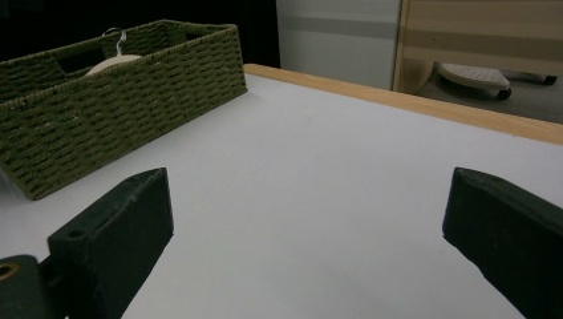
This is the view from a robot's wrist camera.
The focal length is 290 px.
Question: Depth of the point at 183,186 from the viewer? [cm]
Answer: About 35.0 centimeters from the camera.

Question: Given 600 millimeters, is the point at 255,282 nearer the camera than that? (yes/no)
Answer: Yes.

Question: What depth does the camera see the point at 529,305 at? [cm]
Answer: 6.8 centimeters from the camera.

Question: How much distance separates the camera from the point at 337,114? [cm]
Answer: I'd estimate 44.9 centimeters.

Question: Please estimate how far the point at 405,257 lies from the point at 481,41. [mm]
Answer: My estimate is 1346 millimeters.

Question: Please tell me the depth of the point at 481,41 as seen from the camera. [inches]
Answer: 47.5 inches or so.

